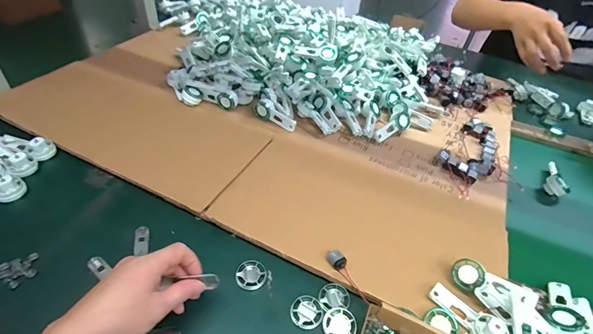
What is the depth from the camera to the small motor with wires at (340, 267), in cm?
45.1
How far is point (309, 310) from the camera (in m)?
0.43
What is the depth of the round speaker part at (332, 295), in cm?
44.4
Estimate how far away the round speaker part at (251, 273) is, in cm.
45.8
